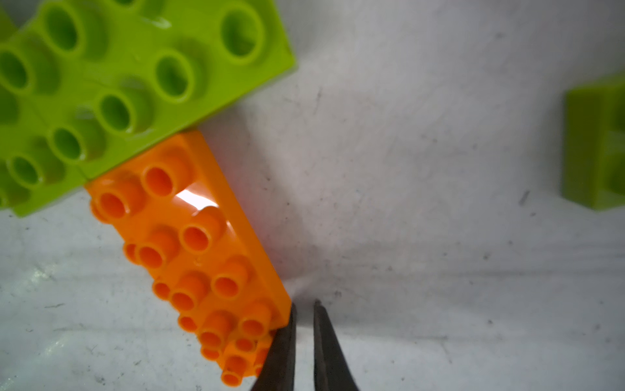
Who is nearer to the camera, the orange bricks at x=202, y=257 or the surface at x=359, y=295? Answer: the orange bricks at x=202, y=257
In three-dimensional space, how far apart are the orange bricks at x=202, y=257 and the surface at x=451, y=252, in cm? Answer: 8.7 cm
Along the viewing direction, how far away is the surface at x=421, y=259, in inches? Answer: 3.3 in
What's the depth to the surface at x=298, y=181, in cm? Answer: 7.7 cm
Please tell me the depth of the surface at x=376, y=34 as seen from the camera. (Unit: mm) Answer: 60 mm
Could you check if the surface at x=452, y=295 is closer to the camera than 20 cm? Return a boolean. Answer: true
